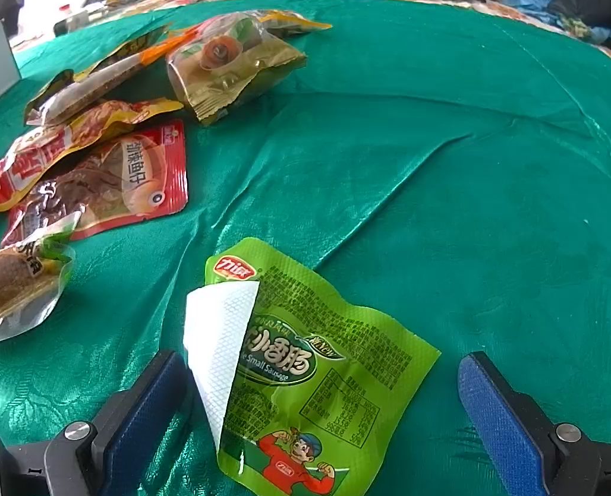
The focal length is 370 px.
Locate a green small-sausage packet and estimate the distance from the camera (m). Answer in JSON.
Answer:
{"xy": [316, 378], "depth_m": 0.101}

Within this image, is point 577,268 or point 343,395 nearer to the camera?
point 343,395

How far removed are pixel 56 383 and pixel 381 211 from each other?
15.5 centimetres

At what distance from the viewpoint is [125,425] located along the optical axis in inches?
2.79

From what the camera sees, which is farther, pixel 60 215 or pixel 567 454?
pixel 60 215

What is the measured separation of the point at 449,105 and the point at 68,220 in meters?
0.241

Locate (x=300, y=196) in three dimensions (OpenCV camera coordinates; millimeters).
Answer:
(-2, -24, 169)

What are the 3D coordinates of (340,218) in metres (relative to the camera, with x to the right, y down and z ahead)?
(0.015, -0.013, 0.158)

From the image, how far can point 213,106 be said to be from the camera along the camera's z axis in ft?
0.638

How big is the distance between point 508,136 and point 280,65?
0.148 meters

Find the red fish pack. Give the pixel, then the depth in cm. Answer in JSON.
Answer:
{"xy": [114, 182], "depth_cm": 17.5}

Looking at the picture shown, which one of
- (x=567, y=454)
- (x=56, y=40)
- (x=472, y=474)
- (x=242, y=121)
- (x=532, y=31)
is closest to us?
(x=567, y=454)

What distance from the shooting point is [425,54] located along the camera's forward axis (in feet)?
0.938

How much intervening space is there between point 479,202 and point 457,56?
208mm

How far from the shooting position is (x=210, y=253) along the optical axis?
149mm

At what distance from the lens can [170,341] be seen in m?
0.124

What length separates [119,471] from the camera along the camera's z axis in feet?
0.202

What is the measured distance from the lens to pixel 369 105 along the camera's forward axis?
221 mm

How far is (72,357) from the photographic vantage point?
0.390 ft
